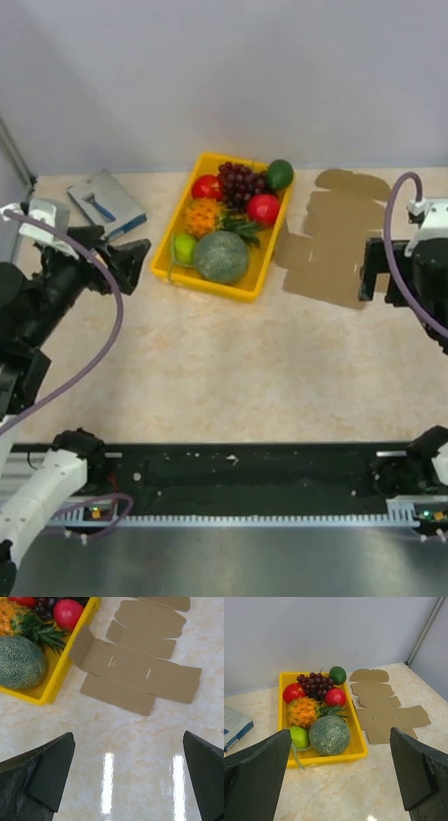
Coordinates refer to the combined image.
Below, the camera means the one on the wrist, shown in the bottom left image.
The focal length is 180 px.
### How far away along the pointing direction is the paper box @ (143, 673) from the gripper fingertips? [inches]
Around 11.5 in.

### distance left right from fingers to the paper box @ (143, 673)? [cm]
Right: 2.9 cm.

